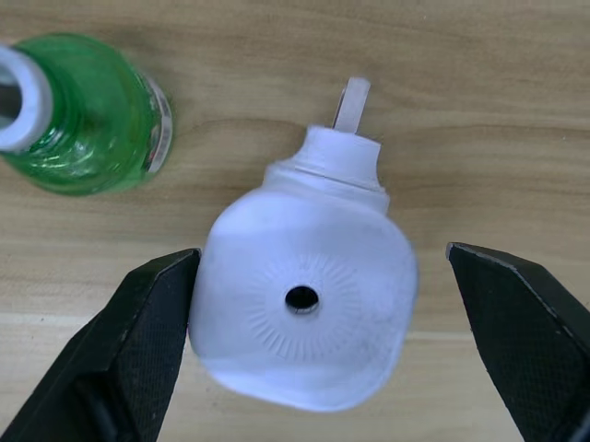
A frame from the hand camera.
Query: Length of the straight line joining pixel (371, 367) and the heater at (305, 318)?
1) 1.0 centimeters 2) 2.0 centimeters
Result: 2
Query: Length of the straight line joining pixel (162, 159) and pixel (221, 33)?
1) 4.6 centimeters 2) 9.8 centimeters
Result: 1
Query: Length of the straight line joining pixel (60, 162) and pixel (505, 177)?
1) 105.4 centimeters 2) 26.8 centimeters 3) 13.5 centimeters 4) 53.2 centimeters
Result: 3
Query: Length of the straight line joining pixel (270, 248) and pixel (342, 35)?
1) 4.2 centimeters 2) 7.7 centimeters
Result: 2
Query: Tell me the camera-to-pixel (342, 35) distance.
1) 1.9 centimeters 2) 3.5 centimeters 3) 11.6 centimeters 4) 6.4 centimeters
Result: 3
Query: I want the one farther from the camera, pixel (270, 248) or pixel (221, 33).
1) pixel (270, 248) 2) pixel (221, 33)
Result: 2
